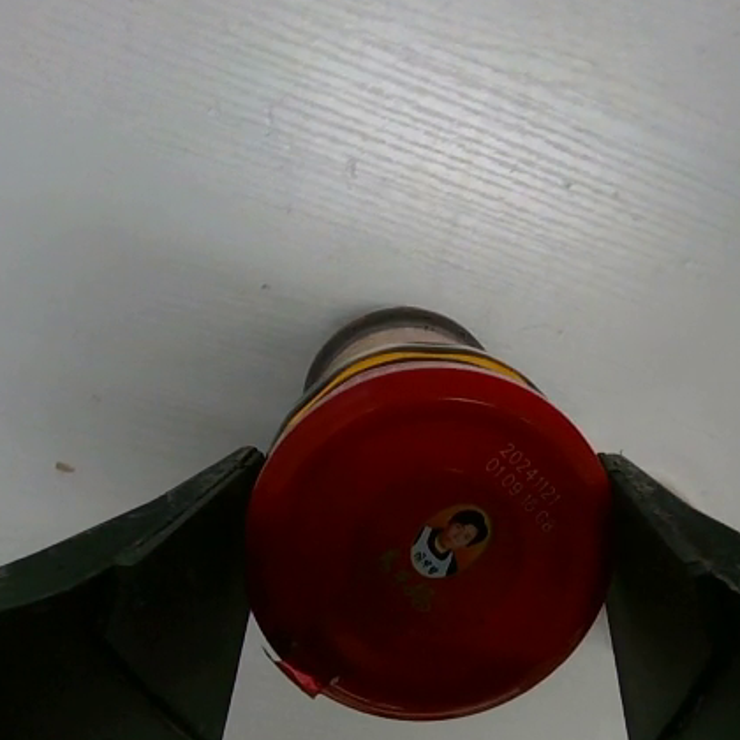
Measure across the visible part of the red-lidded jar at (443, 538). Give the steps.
True span ≈ 6.4 cm
Endpoints: (271, 452), (594, 614)
Apparent span = sqrt((594 - 271)^2 + (614 - 452)^2) = 361 px
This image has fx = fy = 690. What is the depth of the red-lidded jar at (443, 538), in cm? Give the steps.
Distance = focal length * true span / apparent span = 690 * 6.4 / 361 = 12.2 cm
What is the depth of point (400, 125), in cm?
24.4
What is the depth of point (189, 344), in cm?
25.2
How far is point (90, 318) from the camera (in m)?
0.245
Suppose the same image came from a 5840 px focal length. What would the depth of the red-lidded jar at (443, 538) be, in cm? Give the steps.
Distance = focal length * true span / apparent span = 5840 * 6.4 / 361 = 103.5 cm
